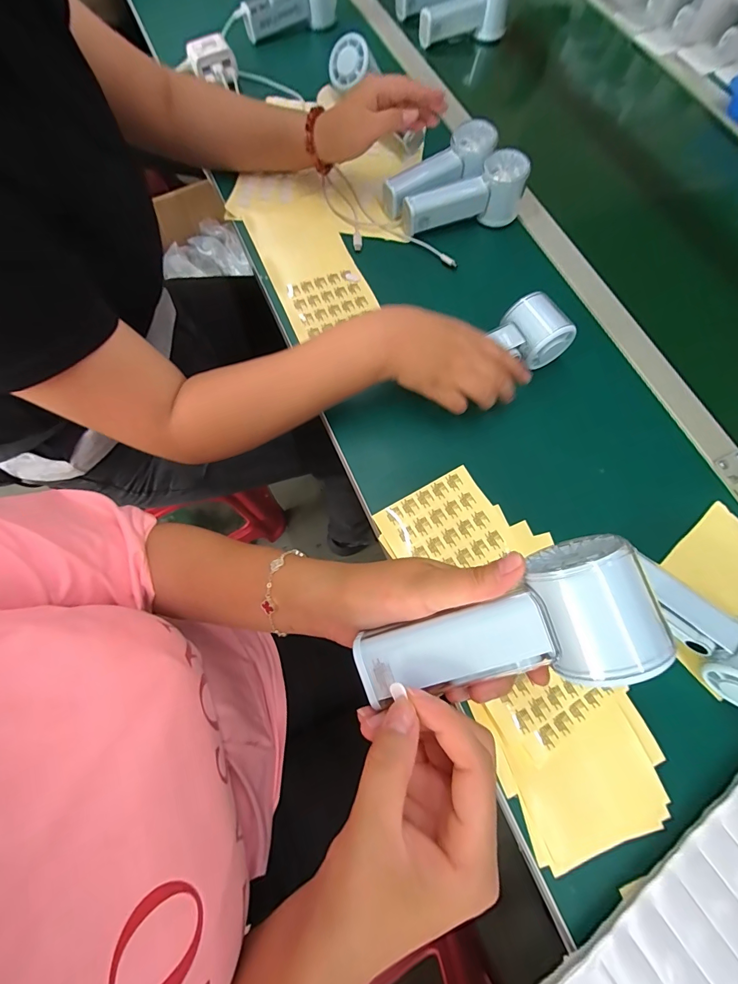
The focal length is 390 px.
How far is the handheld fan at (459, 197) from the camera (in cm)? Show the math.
Edges: (405, 230), (530, 165)
True size ≈ 17.6 cm
Size in pixels = √((530 − 405)² + (230 − 165)²) = 141 px
Depth = focal length × true size ÷ size in pixels = 390 × 17.6 ÷ 141 = 48.7 cm
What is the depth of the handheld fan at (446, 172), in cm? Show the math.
Edges: (386, 212), (496, 130)
True size ≈ 17.3 cm
Size in pixels = √((496 − 386)² + (212 − 130)²) = 137 px
Depth = focal length × true size ÷ size in pixels = 390 × 17.3 ÷ 137 = 49.2 cm
